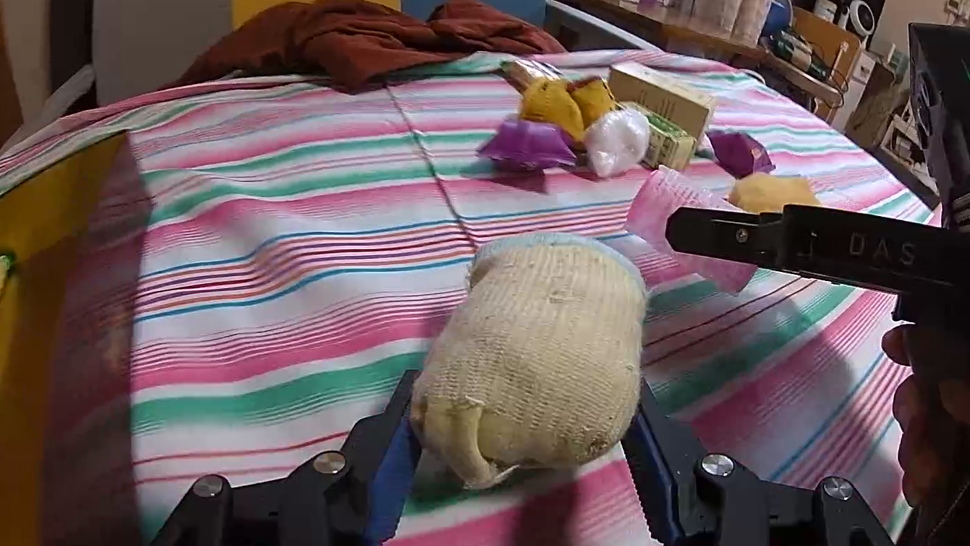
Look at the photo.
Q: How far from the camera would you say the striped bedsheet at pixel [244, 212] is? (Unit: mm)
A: approx. 191 mm
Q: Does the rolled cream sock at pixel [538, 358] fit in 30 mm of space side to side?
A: no
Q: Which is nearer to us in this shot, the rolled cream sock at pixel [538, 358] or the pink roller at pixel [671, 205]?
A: the rolled cream sock
